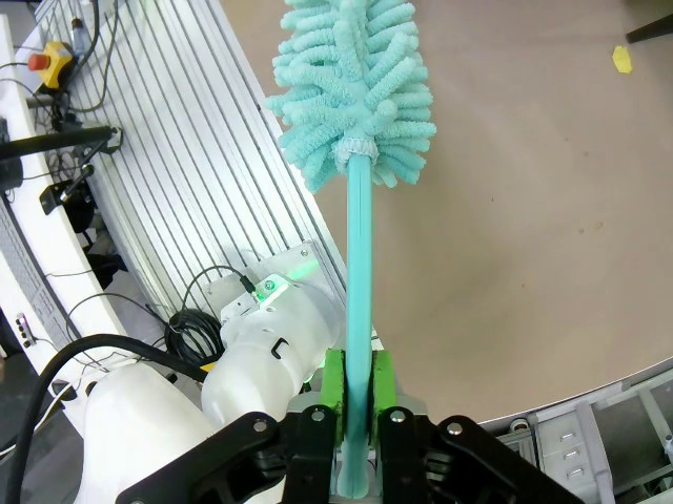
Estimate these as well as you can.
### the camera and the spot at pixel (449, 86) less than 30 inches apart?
Yes.

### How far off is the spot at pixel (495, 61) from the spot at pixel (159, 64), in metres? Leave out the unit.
0.530

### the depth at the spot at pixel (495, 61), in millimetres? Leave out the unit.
299

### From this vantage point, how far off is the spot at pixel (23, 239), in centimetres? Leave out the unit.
73.5

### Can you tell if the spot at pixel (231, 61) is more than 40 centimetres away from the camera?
Yes.

